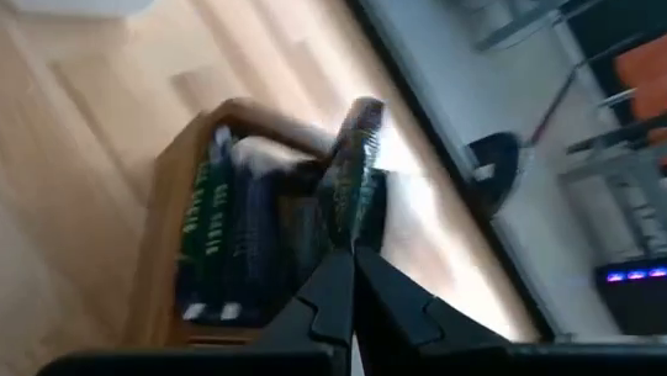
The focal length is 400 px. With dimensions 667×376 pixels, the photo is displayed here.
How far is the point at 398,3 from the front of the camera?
2.10 meters

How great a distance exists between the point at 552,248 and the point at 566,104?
166.3 cm

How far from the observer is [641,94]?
329.2cm

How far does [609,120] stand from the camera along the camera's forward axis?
140.88 inches

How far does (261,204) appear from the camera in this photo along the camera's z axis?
131 mm

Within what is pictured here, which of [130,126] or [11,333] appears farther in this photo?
[130,126]

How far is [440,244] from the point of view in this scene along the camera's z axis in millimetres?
314

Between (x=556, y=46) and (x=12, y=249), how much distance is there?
4575 millimetres

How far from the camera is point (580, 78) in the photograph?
3.70 m

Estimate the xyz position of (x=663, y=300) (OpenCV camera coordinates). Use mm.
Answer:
(1980, 675, 2446)

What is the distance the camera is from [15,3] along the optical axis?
0.16m

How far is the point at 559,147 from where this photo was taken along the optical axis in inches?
118.61

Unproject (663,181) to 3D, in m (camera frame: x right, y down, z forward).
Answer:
(2.092, -0.038, 2.594)

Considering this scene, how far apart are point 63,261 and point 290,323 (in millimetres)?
127

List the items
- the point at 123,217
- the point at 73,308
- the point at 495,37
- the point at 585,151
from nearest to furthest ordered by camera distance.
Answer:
1. the point at 73,308
2. the point at 123,217
3. the point at 495,37
4. the point at 585,151

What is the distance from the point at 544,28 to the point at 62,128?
14.426 feet

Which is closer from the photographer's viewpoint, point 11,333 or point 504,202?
point 11,333

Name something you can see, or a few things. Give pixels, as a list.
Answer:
- tray (158,266)
